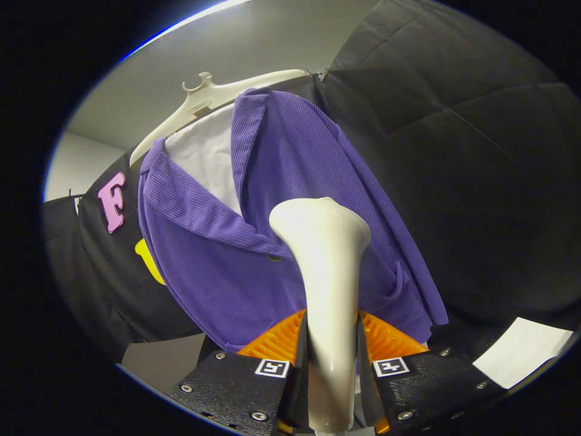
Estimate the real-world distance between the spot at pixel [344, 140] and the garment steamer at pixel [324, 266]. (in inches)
Roughly 6.7 in in a straight line.
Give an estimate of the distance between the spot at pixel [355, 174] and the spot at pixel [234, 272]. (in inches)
7.6 in
